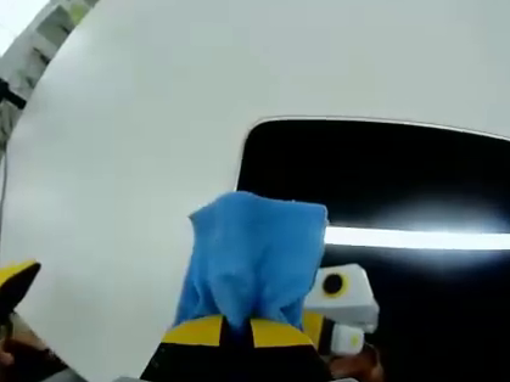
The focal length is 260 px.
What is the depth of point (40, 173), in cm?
30.5
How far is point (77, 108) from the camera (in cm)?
31.1
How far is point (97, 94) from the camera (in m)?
0.296
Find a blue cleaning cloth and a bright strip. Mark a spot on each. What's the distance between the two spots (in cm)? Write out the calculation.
Blue cleaning cloth: at (256, 254), depth ≈ 11.3 cm
Bright strip: at (337, 236), depth ≈ 12.8 cm
Gap across the image ≈ 4.7 cm
Depth gap = 12.8 − 11.3 = 1.5 cm
Straight-line distance = √(gap across the image² + depth gap²) = √(4.7² + 1.5²) = 4.9 cm
